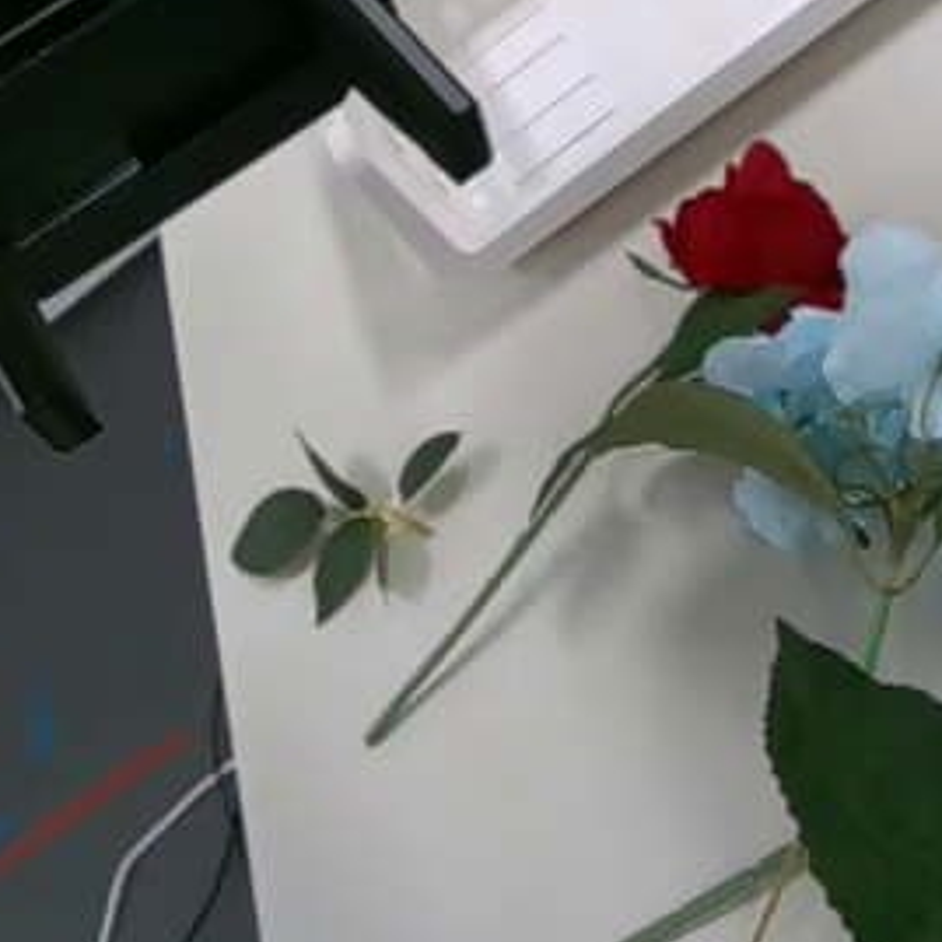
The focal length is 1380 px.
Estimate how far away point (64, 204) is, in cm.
30.8
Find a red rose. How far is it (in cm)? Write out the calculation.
Location: (758, 222)
Opposite edges: (720, 289), (824, 200)
Apparent span = sqrt((824 - 720)**2 + (289 - 200)**2) = 137 px
Actual span ~ 5.9 cm
Depth = focal length * actual span / apparent span = 1380 * 5.9 / 137 = 59.4 cm
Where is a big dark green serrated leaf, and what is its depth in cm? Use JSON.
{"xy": [681, 418], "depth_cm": 50.1}
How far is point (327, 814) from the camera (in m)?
0.610
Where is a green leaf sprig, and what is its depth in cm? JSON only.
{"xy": [341, 544], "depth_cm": 70.9}
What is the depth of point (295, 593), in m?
0.717
